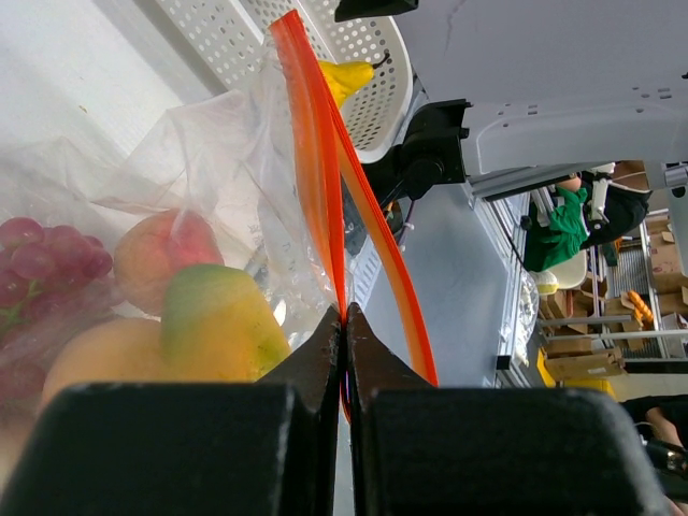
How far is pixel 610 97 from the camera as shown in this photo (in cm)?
37.5

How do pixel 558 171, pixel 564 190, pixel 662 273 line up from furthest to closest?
pixel 662 273 > pixel 564 190 > pixel 558 171

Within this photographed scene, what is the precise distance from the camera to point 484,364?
0.743 meters

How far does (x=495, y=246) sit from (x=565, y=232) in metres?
0.537

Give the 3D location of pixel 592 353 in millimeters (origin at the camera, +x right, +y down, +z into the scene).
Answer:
(2129, 796, 3617)

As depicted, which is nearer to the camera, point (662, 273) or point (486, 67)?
point (486, 67)

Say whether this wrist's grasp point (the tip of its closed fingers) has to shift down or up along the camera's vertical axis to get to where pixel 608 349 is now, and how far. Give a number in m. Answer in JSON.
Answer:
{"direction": "down", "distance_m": 0.735}

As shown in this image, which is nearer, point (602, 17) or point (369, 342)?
point (369, 342)

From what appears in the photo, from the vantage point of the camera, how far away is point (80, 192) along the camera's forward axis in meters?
0.292

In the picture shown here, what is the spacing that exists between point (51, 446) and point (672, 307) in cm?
440.6

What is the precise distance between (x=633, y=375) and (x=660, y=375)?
0.186 meters

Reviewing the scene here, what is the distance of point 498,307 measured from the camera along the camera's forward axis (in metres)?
0.842

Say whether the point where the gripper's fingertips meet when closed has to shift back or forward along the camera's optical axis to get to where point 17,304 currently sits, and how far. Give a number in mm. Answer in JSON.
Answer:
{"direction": "forward", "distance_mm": 98}

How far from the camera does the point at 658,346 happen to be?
3.447m

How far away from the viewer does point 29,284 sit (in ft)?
0.829

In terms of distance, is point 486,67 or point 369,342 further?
point 486,67

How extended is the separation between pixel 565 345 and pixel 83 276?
4.097 meters

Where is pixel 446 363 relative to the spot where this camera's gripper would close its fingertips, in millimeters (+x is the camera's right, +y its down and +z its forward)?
(152, 138, 487)

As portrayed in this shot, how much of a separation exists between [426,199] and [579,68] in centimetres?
30.7

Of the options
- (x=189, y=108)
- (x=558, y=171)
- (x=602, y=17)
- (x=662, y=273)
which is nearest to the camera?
(x=189, y=108)

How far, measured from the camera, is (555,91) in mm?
674

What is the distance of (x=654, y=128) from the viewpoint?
0.357 metres

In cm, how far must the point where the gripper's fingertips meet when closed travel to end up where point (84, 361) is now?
15.5

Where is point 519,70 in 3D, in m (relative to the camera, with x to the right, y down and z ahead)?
(0.277, -0.307, 0.670)

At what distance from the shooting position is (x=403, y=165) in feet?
1.522

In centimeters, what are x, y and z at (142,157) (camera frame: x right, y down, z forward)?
(-15.8, -8.0, 32.0)

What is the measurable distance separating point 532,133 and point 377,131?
6.28 inches
